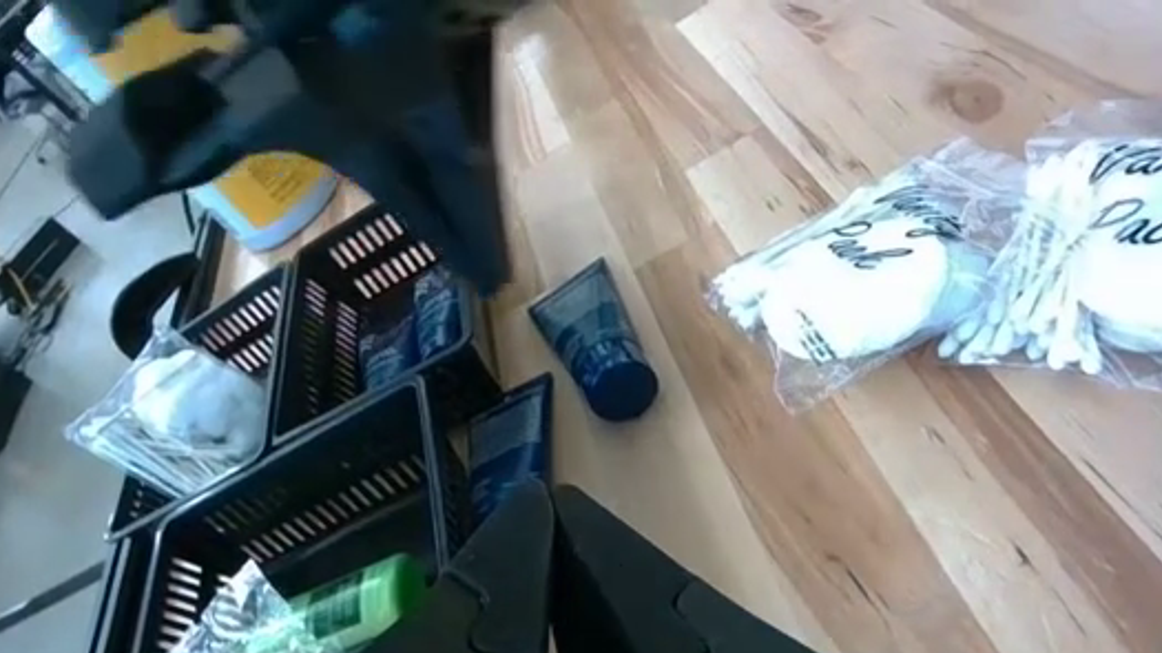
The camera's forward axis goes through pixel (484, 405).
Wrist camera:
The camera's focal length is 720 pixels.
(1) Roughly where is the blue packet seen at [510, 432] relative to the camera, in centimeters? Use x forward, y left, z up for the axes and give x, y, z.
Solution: (31.3, -1.2, -1.2)
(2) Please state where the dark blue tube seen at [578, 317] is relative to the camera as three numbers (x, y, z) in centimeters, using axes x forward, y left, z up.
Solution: (32.2, -4.3, 3.9)
